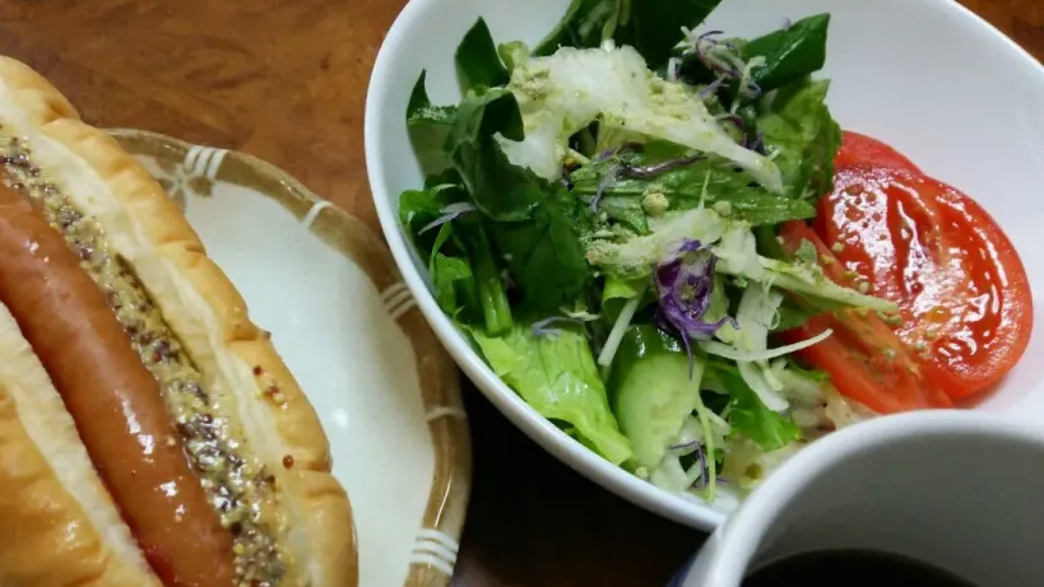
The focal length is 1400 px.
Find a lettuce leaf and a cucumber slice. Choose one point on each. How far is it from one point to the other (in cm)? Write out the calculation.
Lettuce leaf: at (557, 382), depth ≈ 28.9 cm
Cucumber slice: at (652, 391), depth ≈ 29.5 cm
Gap in the image plane ≈ 2.0 cm
Depth gap = 29.5 - 28.9 = 0.6 cm
Straight-line distance = sqrt(gap in the image plane^2 + depth gap^2) = sqrt(2.0^2 + 0.6^2) = 2.1 cm
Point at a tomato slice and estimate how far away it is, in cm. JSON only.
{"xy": [932, 270], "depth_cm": 31.3}
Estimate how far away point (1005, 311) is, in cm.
30.7
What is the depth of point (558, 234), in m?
0.294
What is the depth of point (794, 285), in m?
0.301
